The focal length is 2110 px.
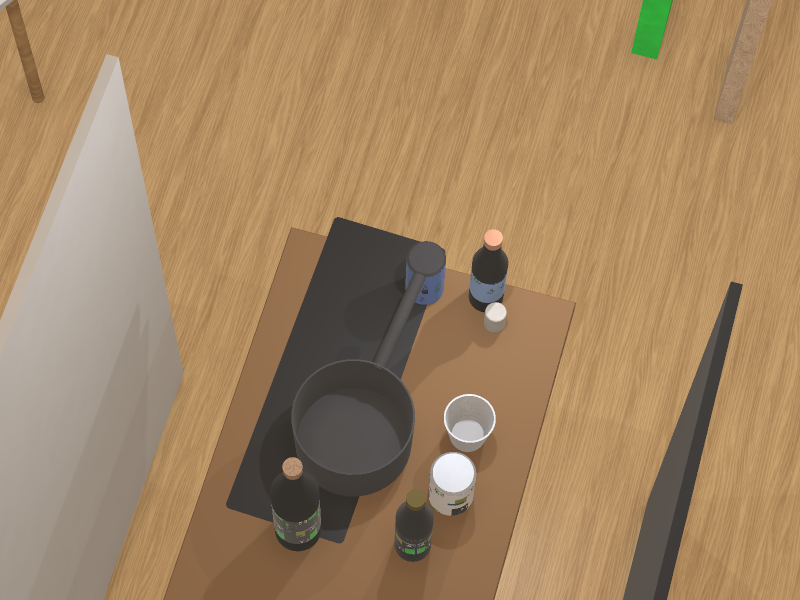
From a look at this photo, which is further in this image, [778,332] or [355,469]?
[778,332]

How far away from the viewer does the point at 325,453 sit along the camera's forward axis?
3490 millimetres

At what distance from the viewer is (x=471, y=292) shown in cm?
357.0

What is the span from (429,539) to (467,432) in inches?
9.13

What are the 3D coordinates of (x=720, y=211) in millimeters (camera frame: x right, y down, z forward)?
(713, -197, 4684)

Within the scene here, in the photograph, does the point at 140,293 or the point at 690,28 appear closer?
the point at 140,293

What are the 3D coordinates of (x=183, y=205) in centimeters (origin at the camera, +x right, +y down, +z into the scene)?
(-48.0, -21.0, 467.0)

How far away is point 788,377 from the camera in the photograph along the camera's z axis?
178.07 inches

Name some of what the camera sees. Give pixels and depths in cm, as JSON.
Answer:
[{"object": "bottle", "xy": [488, 272], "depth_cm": 346.9}]

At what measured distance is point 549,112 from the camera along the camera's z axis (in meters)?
4.781

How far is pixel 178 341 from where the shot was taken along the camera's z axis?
453.5cm

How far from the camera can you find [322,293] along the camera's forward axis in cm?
361.4

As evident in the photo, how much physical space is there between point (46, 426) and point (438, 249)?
71.2 centimetres

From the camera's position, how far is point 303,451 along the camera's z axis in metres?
3.373

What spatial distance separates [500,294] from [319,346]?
31.9 cm

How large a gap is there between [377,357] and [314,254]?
288 mm

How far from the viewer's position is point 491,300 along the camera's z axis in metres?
3.560

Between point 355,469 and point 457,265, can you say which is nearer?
point 355,469
